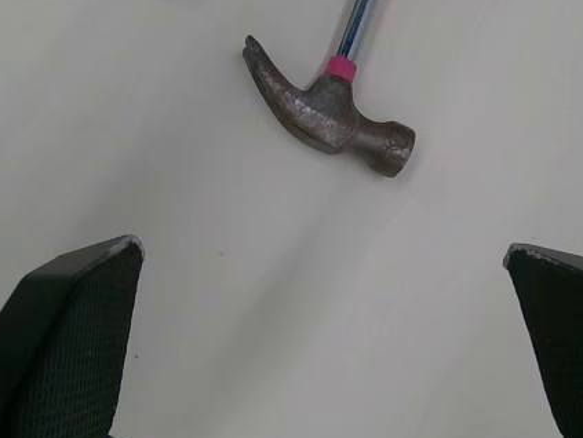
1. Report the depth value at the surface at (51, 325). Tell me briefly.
Close to 0.064 metres.
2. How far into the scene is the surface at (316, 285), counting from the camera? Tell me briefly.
Depth: 0.204 metres.
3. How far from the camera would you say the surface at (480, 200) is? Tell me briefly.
It's roughly 0.216 metres from the lens.
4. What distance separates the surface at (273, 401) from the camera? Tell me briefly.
Around 0.199 metres.
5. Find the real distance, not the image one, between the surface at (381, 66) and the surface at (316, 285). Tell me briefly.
Looks like 0.090 metres.
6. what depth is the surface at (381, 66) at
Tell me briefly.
Close to 0.214 metres.
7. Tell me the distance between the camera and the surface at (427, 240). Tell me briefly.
Approximately 0.212 metres.
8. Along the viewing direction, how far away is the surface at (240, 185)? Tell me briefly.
The camera is 0.202 metres from the surface at (240, 185).
